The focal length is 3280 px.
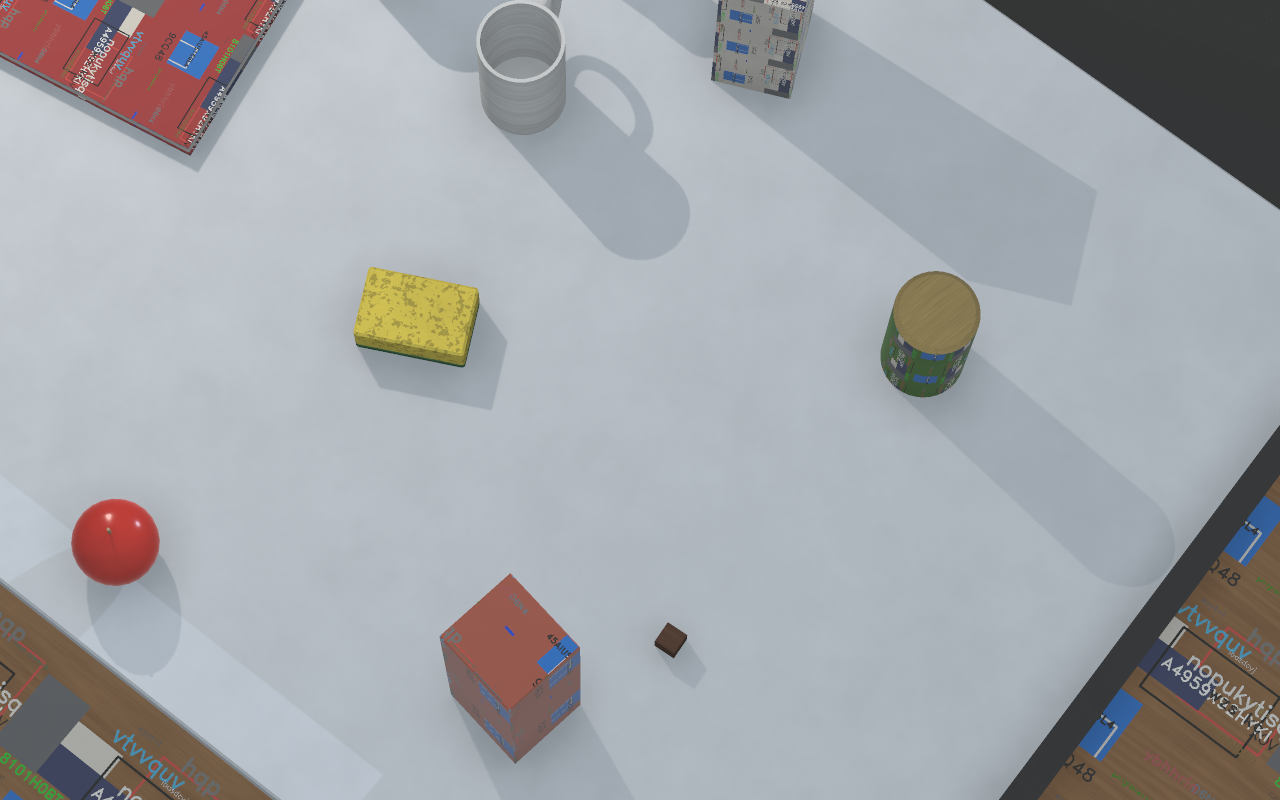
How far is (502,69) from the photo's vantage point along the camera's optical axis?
264.3 cm

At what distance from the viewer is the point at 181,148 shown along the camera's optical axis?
262.2 centimetres

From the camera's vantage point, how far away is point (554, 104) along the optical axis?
259.9cm

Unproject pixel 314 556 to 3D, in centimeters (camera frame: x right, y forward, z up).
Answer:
(-25.1, 253.1, -12.1)

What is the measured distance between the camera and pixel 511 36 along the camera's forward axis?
2.603m

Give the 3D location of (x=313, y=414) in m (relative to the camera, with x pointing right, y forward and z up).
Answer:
(-0.255, 2.563, -0.011)

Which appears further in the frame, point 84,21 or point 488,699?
point 84,21

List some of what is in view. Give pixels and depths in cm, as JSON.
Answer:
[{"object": "block", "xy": [670, 640], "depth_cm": 249.8}, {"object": "box", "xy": [512, 668], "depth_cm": 229.6}]

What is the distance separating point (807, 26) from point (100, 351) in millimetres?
619

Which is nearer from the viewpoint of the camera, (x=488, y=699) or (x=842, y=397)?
(x=488, y=699)

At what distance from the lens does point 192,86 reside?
8.602ft

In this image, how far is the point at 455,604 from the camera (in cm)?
252.2

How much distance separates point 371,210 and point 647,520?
1.102 feet

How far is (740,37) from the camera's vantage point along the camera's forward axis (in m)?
2.549

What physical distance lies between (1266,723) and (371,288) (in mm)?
1057

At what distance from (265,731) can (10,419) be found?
32.1cm

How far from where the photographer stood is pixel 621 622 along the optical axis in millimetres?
2520
